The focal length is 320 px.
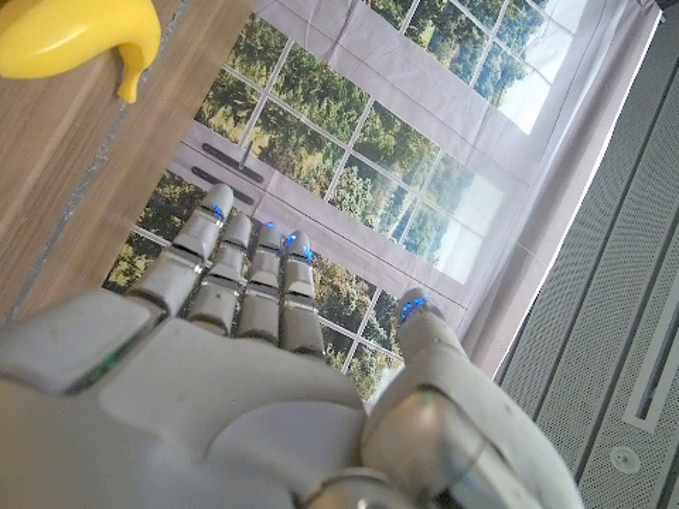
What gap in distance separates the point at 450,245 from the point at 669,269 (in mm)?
1035

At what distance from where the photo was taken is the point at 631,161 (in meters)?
1.539

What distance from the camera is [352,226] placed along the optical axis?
2.313 ft

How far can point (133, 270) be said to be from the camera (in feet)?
1.820

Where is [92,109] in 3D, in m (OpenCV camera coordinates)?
(-0.218, -0.118, 0.263)

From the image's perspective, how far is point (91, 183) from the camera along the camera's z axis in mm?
321

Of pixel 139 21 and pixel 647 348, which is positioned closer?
pixel 139 21

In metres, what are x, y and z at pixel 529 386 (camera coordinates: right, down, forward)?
(0.801, 0.523, 1.417)

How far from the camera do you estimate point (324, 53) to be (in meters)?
0.667

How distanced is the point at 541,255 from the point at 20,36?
0.968 metres

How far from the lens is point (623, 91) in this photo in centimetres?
91.5

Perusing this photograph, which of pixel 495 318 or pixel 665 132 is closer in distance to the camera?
pixel 495 318

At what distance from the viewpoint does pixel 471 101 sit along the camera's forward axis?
0.788 m

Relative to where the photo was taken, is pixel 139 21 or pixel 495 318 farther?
pixel 495 318

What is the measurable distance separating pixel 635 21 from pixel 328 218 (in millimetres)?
966

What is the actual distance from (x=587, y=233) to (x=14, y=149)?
185.3cm

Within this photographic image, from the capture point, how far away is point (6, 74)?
0.478 ft

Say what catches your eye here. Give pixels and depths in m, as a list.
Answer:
- banana (71, 34): 0.163 m
